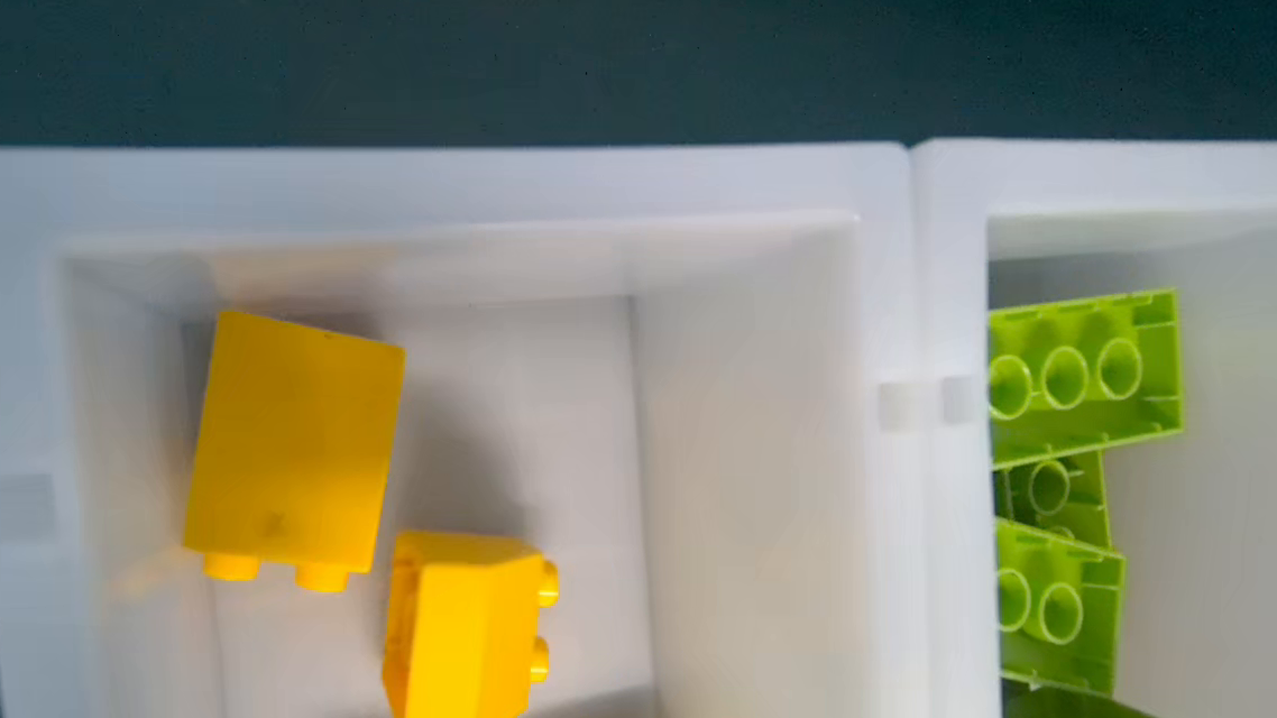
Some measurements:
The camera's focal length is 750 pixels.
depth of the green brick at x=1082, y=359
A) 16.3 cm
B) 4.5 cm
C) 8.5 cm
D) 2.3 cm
A
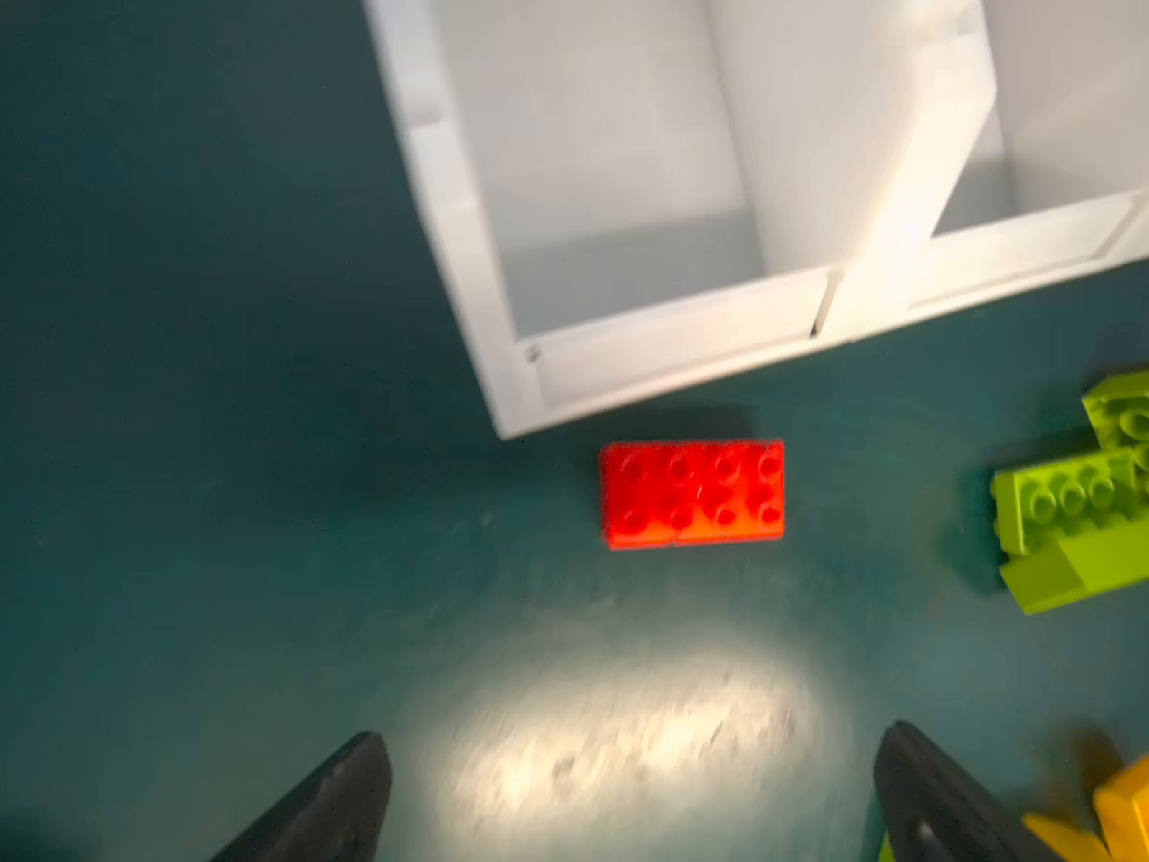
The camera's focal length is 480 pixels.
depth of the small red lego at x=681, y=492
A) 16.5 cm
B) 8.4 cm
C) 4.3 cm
A
